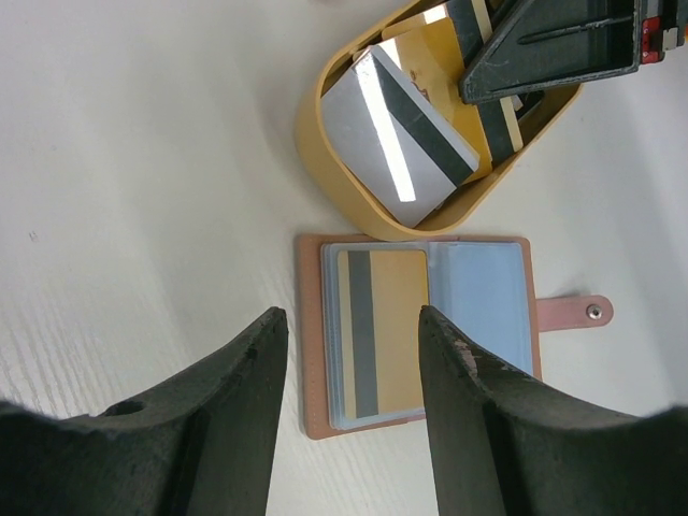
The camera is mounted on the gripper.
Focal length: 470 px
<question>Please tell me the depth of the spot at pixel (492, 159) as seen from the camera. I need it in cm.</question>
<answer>I'd say 25.6 cm.</answer>
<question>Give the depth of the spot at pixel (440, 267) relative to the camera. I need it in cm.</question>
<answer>Approximately 27.1 cm.</answer>
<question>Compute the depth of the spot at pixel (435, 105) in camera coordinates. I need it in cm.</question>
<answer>Maybe 24.8 cm.</answer>
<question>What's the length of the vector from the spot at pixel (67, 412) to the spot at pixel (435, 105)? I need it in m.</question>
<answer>They're about 0.228 m apart.</answer>
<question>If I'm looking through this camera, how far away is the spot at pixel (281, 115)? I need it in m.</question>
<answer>About 0.247 m.</answer>
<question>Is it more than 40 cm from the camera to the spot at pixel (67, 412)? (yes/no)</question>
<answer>No</answer>
